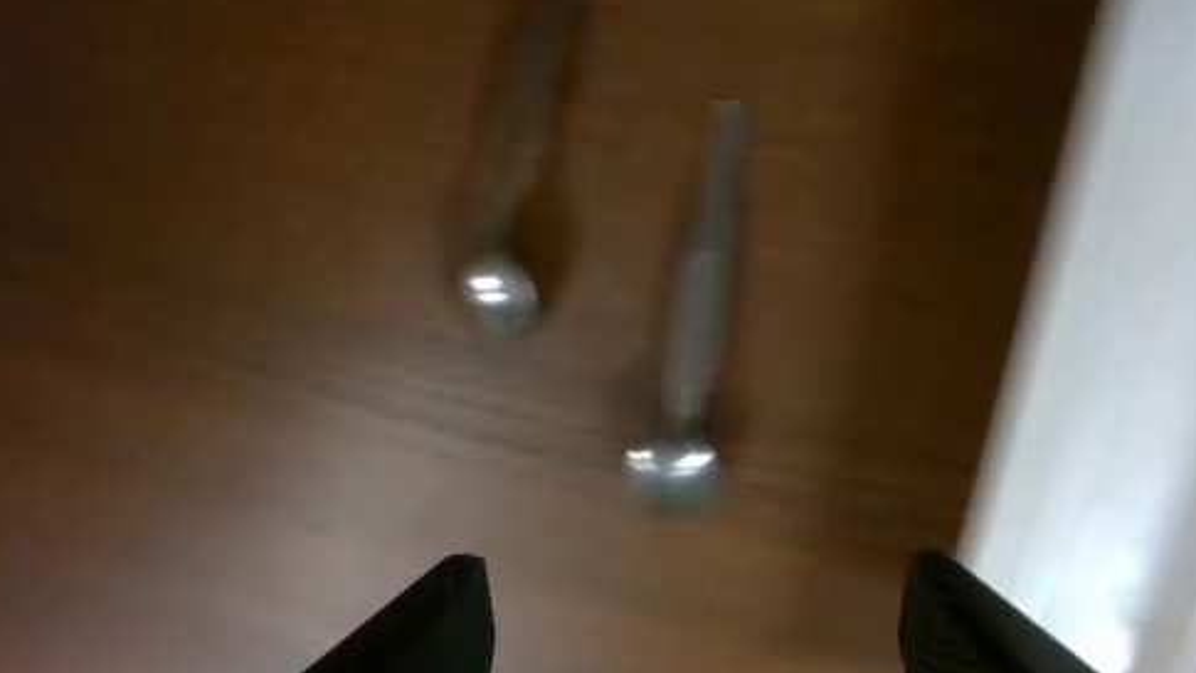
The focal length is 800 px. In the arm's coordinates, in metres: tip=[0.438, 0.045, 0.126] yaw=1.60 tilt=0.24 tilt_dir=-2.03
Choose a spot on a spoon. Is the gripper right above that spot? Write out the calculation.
Spoon: at (499, 294)
Going straight down, the gripper lands at: (803, 275)
Gap right in the picture ≈ -0.089 m
Gap up in the picture ≈ -0.012 m
Picture right, in the arm's axes = (cos(yaw), sin(yaw)) = (cos(1.60), sin(1.60)) = (-0.029, 1.000)
Picture up, in the arm's axes = (-sin(yaw), cos(yaw)) = (-1.000, -0.029)
Move = gap right × picture right + gap up × picture up = -0.089 × (-0.029, 1.000) + (-0.012) × (-1.000, -0.029) = (0.015, -0.089) m
Goal = tip + move = (0.438, 0.045) + (0.015, -0.089) = (0.453, -0.044) m
Distance to move = √(0.015² + (-0.089)²) = 0.090 m
Lined up (within 0.02 m)? 0.090 ≥ 0.02, so no
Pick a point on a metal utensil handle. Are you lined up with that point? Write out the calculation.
Metal utensil handle: at (704, 289)
Going straight down, the gripper lands at: (803, 275)
Gap right in the picture ≈ -0.027 m
Gap up in the picture ≈ -0.006 m
Picture right, in the arm's axes = (cos(yaw), sin(yaw)) = (cos(1.60), sin(1.60)) = (-0.029, 1.000)
Picture up, in the arm's axes = (-sin(yaw), cos(yaw)) = (-1.000, -0.029)
Move = gap right × picture right + gap up × picture up = -0.027 × (-0.029, 1.000) + (-0.006) × (-1.000, -0.029) = (0.007, -0.027) m
Goal = tip + move = (0.438, 0.045) + (0.007, -0.027) = (0.445, 0.018) m
Distance to move = √(0.007² + (-0.027)²) = 0.028 m
Lined up (within 0.02 m)? 0.028 ≥ 0.02, so no
